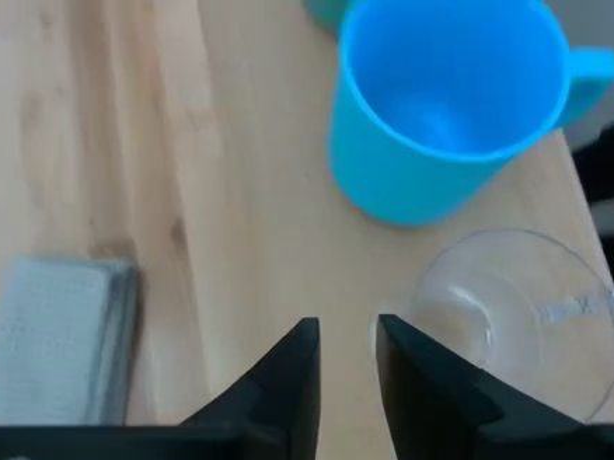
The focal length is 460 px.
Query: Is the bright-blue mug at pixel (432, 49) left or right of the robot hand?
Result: To bring the tool in line with the bright-blue mug at pixel (432, 49), nudge it right.
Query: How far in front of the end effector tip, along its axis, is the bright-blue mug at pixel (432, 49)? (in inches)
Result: Only counting the approach direction, the bright-blue mug at pixel (432, 49) is forward of the fingertip plane by 5.1 in.
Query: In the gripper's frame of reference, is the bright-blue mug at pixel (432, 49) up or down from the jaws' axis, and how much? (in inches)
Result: The vertical component of the bright-blue mug at pixel (432, 49)'s offset from the gripper axis, in the wrist image, is 2.9 in up.
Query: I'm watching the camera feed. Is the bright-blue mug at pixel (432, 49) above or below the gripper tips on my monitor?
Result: The bright-blue mug at pixel (432, 49) appears above the gripper tips in the 2D image.
